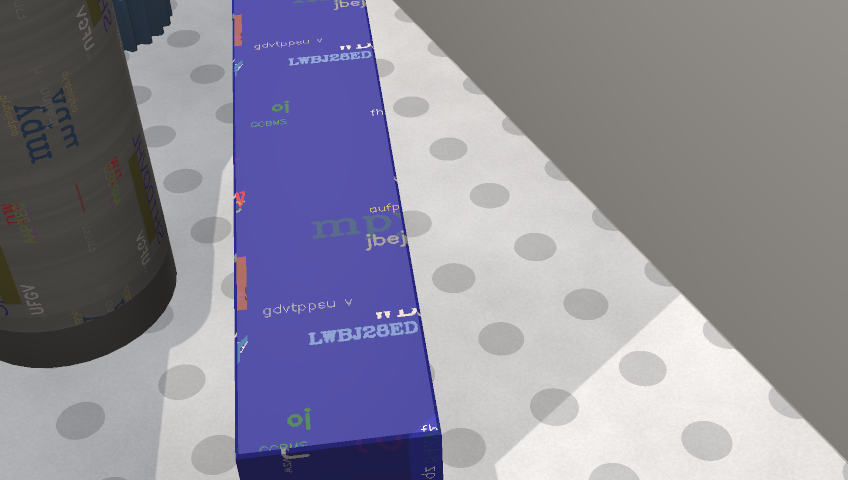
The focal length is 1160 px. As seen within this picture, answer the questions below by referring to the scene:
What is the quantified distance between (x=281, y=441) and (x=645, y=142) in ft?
1.970

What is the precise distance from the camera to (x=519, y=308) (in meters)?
0.347

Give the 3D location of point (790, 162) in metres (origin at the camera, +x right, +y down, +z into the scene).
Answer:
(0.215, -0.045, 0.682)

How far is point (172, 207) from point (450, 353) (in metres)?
0.115

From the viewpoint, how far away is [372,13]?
0.476 m

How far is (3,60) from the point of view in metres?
0.270

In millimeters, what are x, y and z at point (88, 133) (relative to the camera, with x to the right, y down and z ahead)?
(-85, -27, 296)

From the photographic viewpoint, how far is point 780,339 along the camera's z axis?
0.751 metres

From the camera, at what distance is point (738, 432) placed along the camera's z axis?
310mm

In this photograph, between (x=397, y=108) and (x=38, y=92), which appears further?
(x=397, y=108)

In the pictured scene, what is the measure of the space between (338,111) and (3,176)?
0.349ft

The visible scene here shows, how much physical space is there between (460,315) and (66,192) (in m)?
0.118

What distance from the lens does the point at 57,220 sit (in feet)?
0.994

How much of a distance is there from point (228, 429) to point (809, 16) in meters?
0.440

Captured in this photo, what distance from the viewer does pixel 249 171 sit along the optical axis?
1.104 ft

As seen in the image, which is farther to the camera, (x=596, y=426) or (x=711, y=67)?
(x=711, y=67)

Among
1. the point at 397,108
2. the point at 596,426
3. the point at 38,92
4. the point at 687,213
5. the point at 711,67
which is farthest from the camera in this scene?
the point at 687,213

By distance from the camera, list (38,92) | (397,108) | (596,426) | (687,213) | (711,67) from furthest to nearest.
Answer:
(687,213) > (711,67) > (397,108) > (596,426) > (38,92)

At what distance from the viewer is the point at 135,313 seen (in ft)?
1.110

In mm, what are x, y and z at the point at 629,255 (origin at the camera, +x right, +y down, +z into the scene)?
(64, 5, 363)

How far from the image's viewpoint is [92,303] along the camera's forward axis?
0.325 metres

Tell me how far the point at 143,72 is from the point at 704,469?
265 millimetres
